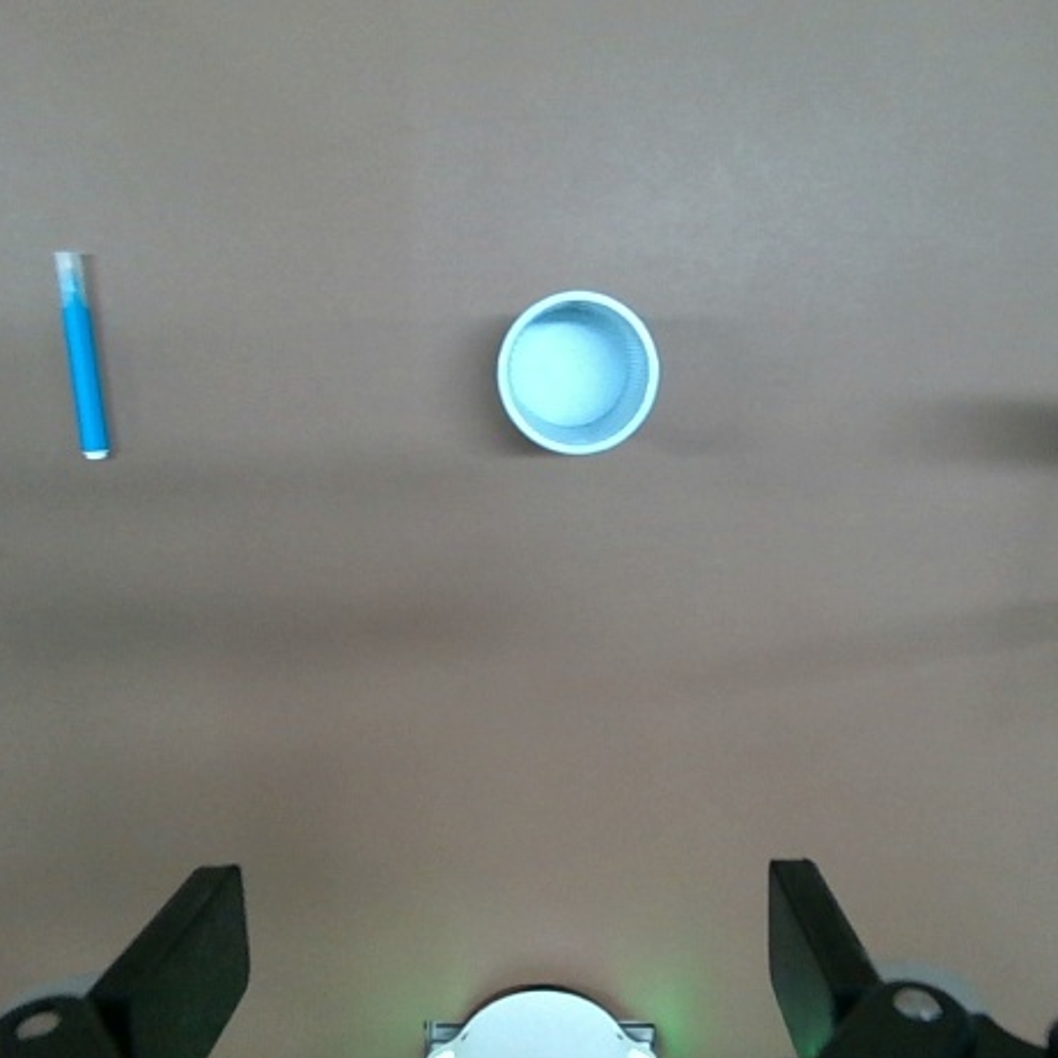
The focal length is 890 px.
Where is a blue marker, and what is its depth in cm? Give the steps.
Position in the image: (69, 265)
Endpoints: (68, 252), (96, 457)
Apparent size = √((96 - 68)² + (457 - 252)²) = 207 px
True size ≈ 13.1 cm
Depth = focal length · true size / apparent size = 890 · 13.1 / 207 = 56.3 cm
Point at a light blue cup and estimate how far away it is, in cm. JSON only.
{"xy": [579, 361], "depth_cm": 58.4}
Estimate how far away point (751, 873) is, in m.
0.69
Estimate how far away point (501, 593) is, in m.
0.63
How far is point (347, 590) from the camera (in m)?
0.63
